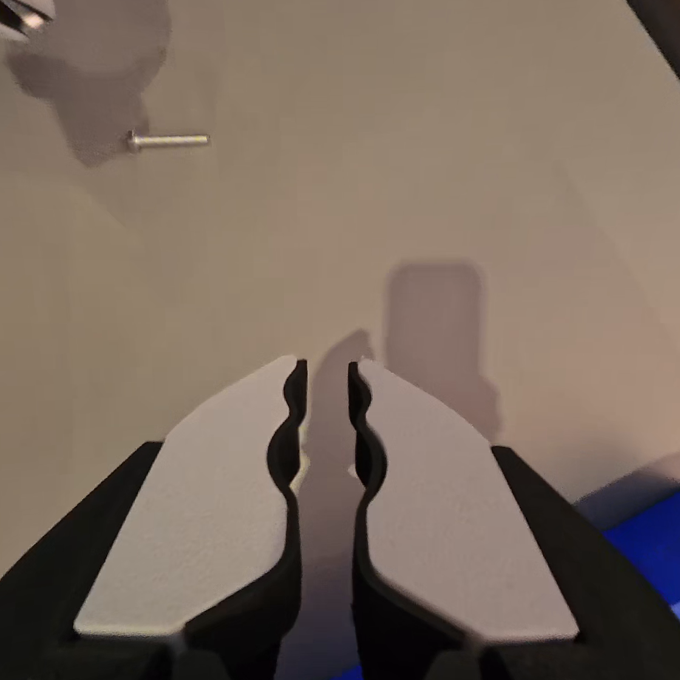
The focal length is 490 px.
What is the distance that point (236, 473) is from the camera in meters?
0.084

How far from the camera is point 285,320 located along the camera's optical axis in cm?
27.6

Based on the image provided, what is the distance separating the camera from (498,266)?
27.3 cm

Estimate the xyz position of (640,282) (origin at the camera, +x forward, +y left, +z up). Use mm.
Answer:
(267, -158, 28)

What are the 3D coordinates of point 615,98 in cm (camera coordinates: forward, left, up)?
(28.1, -14.5, 12.5)

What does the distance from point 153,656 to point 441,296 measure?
0.239m

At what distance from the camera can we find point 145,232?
0.288 meters

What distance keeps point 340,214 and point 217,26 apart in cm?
12.9

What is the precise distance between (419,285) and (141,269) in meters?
0.158

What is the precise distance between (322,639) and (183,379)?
6.48 inches

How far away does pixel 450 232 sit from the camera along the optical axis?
277 mm

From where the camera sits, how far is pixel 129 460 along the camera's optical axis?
8.6 centimetres

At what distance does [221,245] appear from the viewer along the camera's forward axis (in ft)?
0.932

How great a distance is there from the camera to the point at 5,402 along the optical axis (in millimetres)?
280

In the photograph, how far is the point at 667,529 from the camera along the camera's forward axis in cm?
21.2

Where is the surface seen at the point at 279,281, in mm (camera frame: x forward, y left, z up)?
(279, 34, 31)
